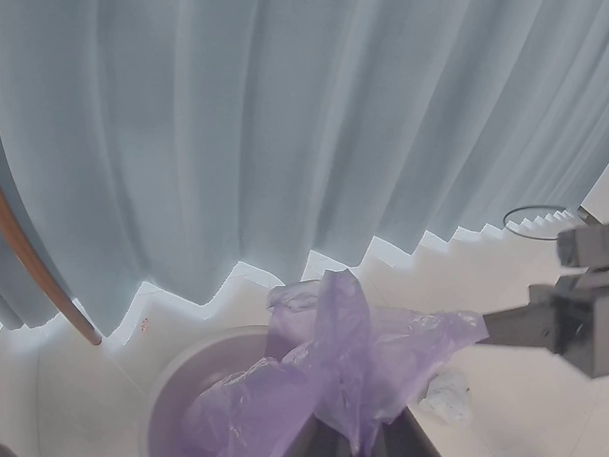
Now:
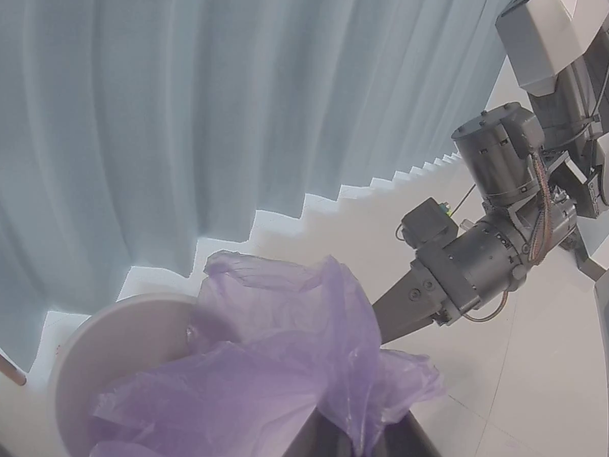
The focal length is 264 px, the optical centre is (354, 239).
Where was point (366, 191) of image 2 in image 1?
[476, 236]
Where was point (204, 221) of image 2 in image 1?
[321, 237]
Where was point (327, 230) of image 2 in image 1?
[434, 272]
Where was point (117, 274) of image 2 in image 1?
[223, 267]
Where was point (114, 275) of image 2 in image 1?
[221, 267]
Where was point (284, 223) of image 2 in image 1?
[395, 256]
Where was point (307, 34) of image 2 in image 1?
[468, 72]
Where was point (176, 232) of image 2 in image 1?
[296, 245]
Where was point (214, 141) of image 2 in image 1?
[356, 163]
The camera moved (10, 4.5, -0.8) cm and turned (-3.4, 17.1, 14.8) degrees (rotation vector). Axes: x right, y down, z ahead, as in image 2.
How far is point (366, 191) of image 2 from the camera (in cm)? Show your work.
In image 1: (476, 236)
Lens distortion: too large to triangulate
Depth by eye ~ 113.2 cm
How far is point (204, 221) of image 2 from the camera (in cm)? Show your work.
In image 1: (321, 237)
Lens distortion: too large to triangulate
Depth by eye ~ 59.0 cm
